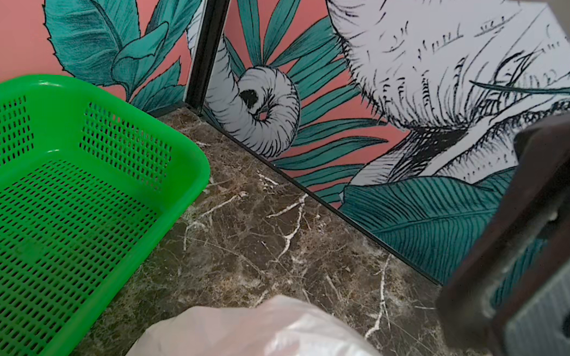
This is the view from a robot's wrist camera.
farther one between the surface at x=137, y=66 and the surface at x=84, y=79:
The surface at x=137, y=66.
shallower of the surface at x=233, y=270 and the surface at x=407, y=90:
The surface at x=233, y=270.
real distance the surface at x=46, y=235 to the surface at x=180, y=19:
42.7 centimetres.
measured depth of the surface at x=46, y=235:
40.8 centimetres.
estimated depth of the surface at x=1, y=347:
30.9 centimetres.
